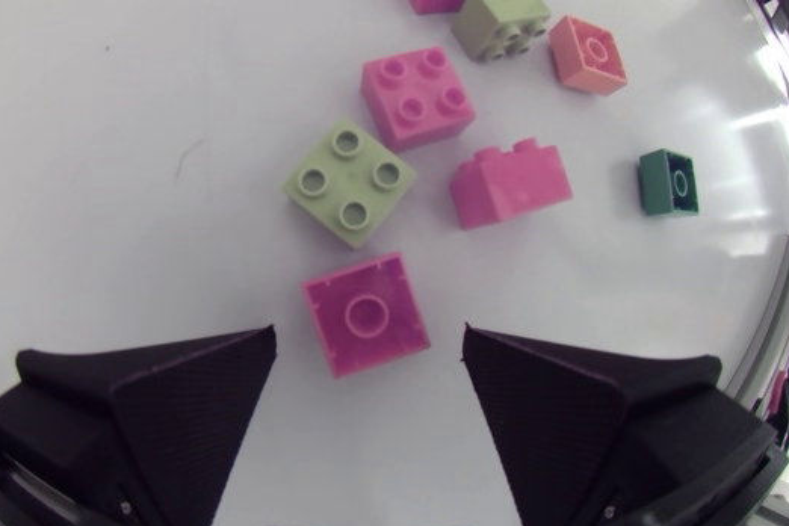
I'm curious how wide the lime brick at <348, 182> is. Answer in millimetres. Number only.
31

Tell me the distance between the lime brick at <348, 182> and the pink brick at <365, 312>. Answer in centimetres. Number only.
4.0

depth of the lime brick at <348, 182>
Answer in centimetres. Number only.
10.4

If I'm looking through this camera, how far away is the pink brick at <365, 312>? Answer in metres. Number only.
0.104

